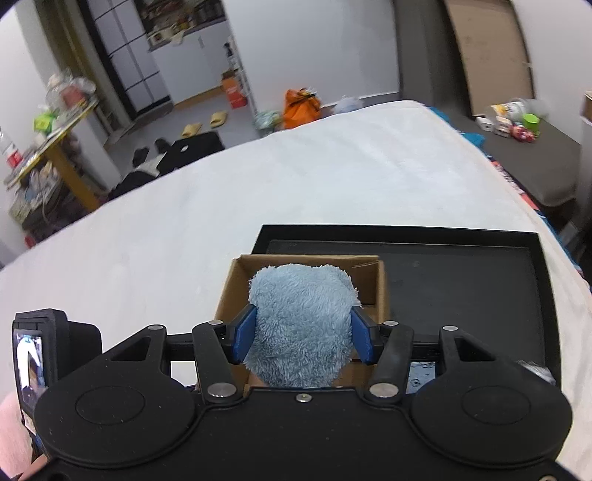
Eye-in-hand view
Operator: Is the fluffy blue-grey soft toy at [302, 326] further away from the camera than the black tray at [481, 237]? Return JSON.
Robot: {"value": false}
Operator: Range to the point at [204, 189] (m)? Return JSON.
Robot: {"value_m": 0.525}
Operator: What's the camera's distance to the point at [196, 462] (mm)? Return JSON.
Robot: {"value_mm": 34}
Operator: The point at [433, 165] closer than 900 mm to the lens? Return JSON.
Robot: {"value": true}
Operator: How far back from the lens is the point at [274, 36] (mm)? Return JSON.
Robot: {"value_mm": 1064}
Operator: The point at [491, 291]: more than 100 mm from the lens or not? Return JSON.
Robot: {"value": true}
